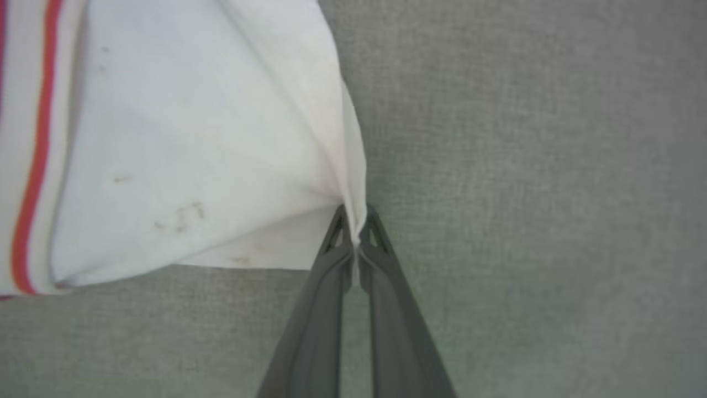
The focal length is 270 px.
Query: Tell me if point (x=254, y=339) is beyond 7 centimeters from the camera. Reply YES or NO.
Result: YES
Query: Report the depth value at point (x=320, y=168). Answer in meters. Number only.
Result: 0.097
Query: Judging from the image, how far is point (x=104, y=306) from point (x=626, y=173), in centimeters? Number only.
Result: 22.1
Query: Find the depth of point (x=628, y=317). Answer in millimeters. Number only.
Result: 129
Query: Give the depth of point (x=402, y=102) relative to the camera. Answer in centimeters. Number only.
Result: 9.9
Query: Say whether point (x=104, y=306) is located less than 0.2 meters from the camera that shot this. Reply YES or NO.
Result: YES
